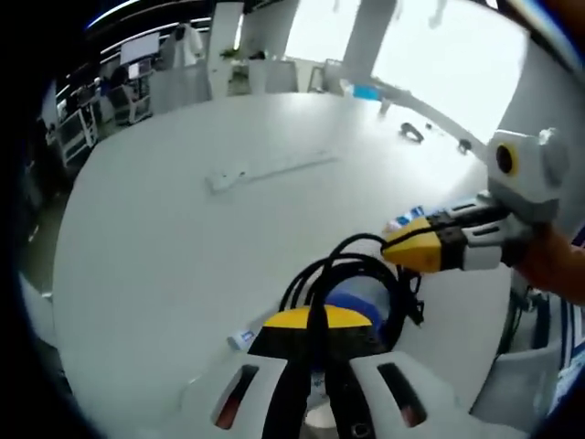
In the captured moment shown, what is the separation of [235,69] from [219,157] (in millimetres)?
4121

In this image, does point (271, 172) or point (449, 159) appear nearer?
point (271, 172)

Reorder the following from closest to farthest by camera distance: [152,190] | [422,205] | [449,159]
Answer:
1. [152,190]
2. [422,205]
3. [449,159]

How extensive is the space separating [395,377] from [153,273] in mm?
282

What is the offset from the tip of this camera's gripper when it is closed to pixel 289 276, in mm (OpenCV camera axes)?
(-24, 14, 115)

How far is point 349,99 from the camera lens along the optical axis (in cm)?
96.9

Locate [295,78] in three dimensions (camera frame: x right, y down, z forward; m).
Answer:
(-0.120, -1.184, 1.232)

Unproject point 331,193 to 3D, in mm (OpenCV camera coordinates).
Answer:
(39, -59, 357)

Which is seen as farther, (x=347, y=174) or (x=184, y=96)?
(x=184, y=96)

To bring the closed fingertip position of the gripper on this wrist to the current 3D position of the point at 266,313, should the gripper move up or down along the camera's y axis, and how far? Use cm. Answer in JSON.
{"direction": "down", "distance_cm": 5.0}

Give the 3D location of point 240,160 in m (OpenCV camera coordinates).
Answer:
(-0.145, -0.135, 0.371)

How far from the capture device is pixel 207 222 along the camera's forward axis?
263 mm

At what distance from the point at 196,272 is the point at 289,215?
164 millimetres

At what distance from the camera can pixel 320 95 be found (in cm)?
89.0

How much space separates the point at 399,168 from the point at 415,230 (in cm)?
41.9

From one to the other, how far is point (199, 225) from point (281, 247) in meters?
0.130

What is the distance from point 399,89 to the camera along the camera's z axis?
1807mm

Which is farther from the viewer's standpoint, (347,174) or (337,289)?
(347,174)

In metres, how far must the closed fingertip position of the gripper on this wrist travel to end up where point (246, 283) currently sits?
0.124

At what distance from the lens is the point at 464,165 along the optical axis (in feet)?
2.549

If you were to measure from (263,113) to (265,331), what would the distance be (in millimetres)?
660

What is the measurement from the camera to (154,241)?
0.719 feet

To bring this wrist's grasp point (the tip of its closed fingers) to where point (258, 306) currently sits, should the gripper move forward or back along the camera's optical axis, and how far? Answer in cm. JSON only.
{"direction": "forward", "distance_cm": 8.2}

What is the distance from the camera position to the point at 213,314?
0.614ft

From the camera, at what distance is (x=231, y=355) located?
163mm

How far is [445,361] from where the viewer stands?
183 millimetres

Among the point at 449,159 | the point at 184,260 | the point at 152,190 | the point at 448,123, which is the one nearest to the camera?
the point at 184,260
